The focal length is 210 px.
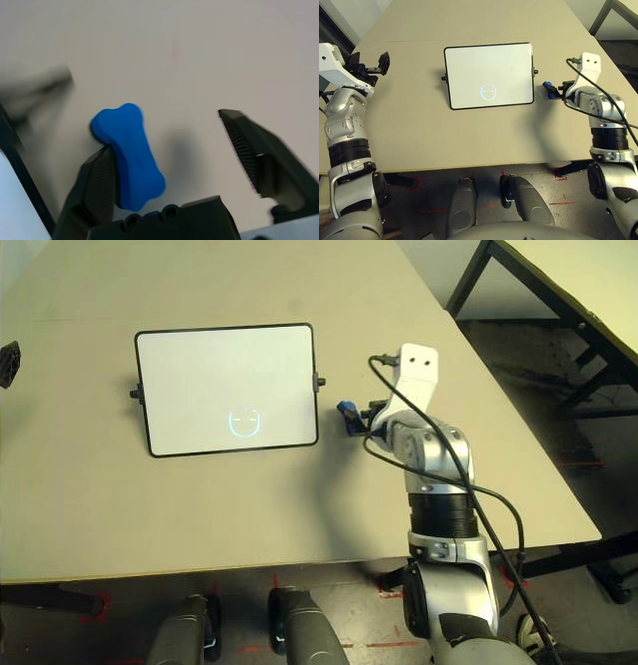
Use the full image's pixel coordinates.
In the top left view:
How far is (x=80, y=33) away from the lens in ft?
0.601

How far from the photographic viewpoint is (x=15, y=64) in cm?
16.8

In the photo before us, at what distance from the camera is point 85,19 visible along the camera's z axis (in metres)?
0.186

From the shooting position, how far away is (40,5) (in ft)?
0.583

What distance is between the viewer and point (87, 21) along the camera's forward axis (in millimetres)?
186

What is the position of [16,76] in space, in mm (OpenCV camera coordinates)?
(-119, -36, 168)

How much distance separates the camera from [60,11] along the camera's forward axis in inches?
7.13

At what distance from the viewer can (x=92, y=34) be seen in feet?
0.609

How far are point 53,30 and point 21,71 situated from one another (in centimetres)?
4.5

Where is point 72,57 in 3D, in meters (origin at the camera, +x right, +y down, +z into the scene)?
(-0.076, -0.055, 0.180)

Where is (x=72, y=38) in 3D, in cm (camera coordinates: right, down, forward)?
(-7.8, -7.2, 18.1)

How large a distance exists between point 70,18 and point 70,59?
38 millimetres

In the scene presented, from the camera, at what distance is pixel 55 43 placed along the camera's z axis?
0.177 metres

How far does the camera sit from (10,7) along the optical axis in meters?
0.172
